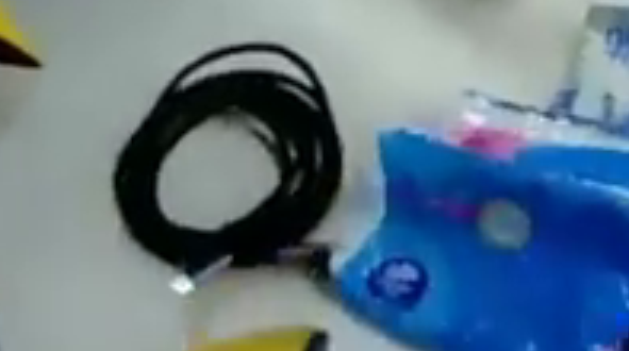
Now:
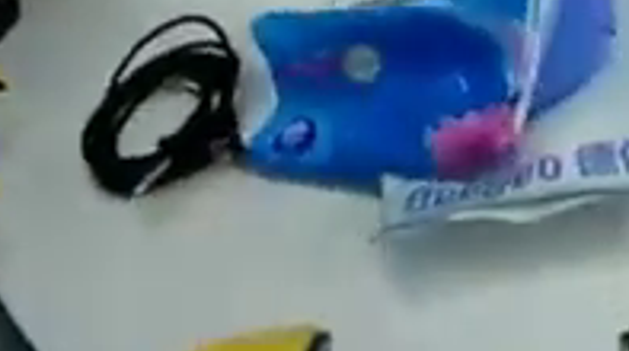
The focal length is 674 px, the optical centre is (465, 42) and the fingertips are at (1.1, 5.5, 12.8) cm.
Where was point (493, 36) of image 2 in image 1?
out of view
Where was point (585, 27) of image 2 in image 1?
out of view
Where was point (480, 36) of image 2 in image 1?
out of view
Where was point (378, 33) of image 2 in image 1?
[537, 200]
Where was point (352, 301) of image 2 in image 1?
out of view
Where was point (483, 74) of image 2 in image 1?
out of view
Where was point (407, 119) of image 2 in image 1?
[549, 319]
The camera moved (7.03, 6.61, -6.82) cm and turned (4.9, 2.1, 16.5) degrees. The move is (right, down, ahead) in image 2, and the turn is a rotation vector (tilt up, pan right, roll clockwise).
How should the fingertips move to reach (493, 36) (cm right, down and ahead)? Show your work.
Match in image 1: out of view, so can't triangulate
Depth ≈ 25.5 cm
Right of the camera = (x - centre x) * depth / focal length = (493 - 465) * 25.5 / 674 = 1.1 cm
Down from the camera = (y - centre y) * depth / focal length = (36 - 42) * 25.5 / 674 = -0.2 cm
From the fingertips = (right, down, depth) - fingertips = (1.1, -0.2, 25.5) - (1.1, 5.5, 12.8) = (0.0, -5.7, 12.7) cm
Would the fingertips close on that exact spot? no
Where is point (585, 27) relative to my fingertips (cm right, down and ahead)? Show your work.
Match in image 1: out of view, so can't triangulate
Depth ≈ 28.1 cm
Right of the camera = (x - centre x) * depth / focal length = (585 - 465) * 28.1 / 674 = 5.0 cm
Down from the camera = (y - centre y) * depth / focal length = (27 - 42) * 28.1 / 674 = -0.6 cm
From the fingertips = (right, down, depth) - fingertips = (5.0, -0.6, 28.1) - (1.1, 5.5, 12.8) = (3.9, -6.1, 15.3) cm
Would the fingertips close on that exact spot? no
